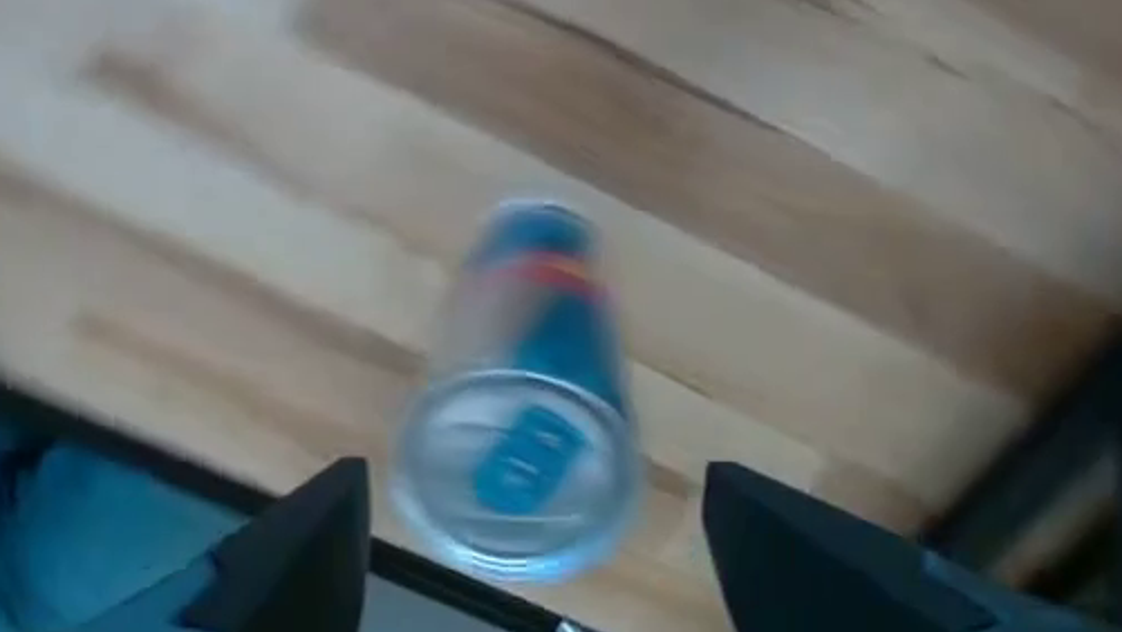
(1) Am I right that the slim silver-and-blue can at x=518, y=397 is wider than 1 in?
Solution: yes
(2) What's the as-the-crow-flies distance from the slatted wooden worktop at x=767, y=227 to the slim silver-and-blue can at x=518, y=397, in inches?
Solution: roughly 6.0 in
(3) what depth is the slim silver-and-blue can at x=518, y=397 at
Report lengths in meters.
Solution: roughly 0.146 m
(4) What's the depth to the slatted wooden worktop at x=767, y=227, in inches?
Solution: roughly 10.0 in
